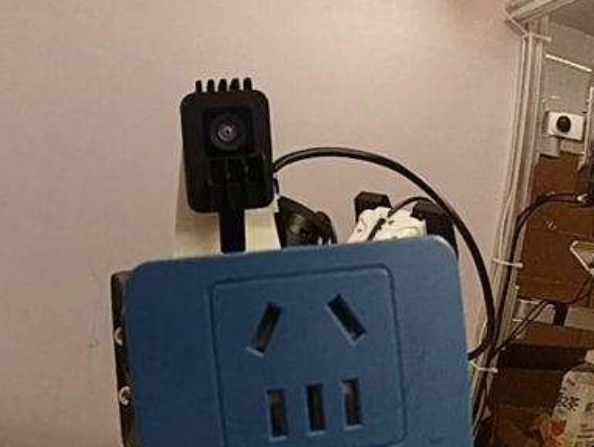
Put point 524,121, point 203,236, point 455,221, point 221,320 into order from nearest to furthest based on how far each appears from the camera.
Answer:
point 221,320
point 203,236
point 455,221
point 524,121

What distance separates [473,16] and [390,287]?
0.71m

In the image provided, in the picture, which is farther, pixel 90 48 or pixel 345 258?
pixel 90 48

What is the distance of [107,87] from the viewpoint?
643 millimetres

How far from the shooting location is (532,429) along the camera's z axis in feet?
5.50

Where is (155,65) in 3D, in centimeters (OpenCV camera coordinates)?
(-18.1, -20.7, 64.7)

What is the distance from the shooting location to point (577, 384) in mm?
819

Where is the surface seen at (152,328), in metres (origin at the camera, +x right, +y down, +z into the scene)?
(-0.023, 0.017, 0.080)

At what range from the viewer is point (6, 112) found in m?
0.63

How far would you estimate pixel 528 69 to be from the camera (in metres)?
0.69

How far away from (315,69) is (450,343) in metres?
0.62

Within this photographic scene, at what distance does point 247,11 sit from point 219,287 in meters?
0.64

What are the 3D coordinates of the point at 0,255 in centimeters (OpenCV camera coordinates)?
(-41.2, 4.1, 64.9)

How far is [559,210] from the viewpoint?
28.24 inches

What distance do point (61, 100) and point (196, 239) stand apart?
1.714 ft

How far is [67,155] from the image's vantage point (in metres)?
0.65

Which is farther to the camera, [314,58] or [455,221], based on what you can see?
[314,58]

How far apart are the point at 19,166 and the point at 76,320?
0.23 metres

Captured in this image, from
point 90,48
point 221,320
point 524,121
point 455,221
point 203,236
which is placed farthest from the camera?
point 524,121

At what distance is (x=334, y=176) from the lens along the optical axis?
2.277ft

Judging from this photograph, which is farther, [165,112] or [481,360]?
[481,360]

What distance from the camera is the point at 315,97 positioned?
0.68m
